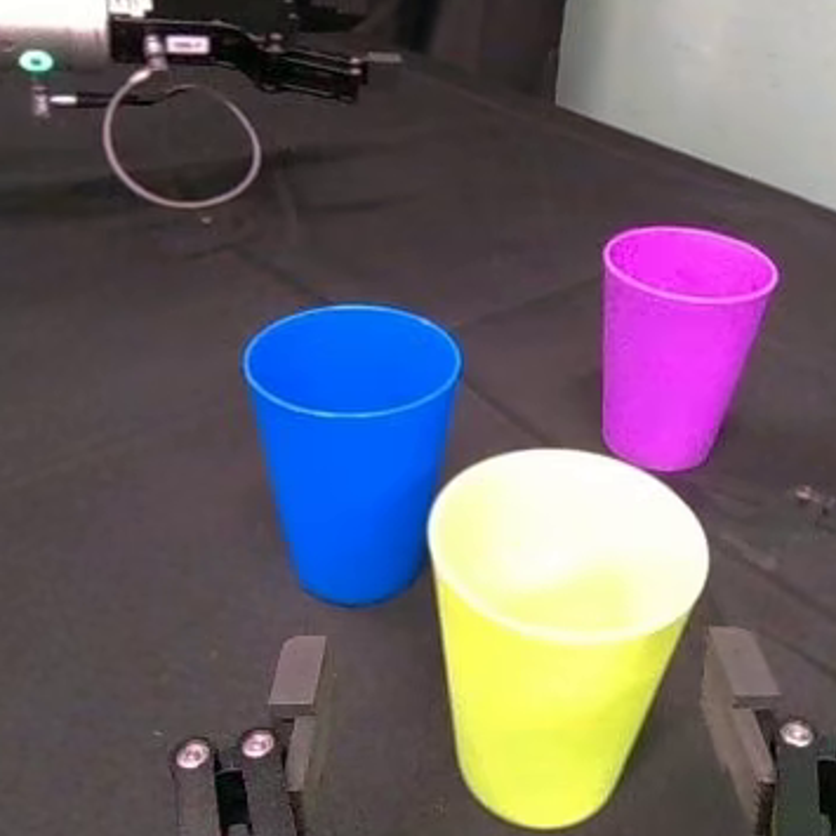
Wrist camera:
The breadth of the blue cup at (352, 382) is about 5.3 cm.
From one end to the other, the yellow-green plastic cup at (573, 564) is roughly 9.2 cm.
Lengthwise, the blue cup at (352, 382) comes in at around 9.4 cm.
